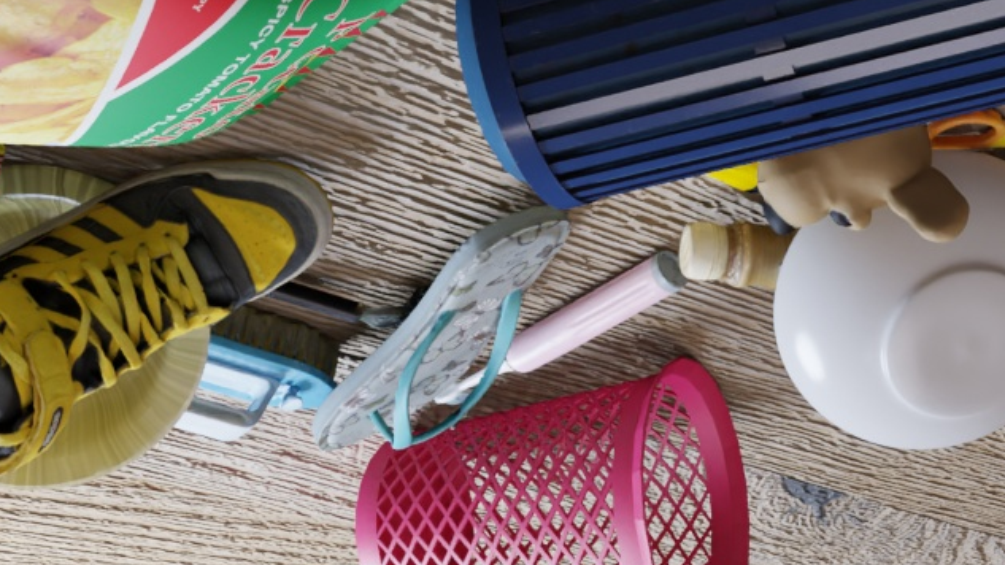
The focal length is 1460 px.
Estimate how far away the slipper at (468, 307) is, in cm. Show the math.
Edge pixels: (549, 207), (335, 449)
Physical size parallel to the image plane ≈ 19.6 cm
Size in the image = sqrt((549 - 335)^2 + (449 - 207)^2) = 323 px
Depth = focal length * physical size / size in the image = 1460 * 19.6 / 323 = 88.6 cm
